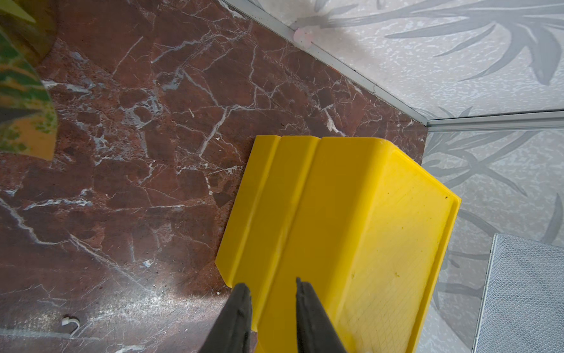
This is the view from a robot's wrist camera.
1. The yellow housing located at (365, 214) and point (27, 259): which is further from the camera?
The farther one is point (27, 259).
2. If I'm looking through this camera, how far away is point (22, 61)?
Its depth is about 8.2 cm.
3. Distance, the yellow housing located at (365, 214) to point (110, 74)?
It's about 30.8 cm.
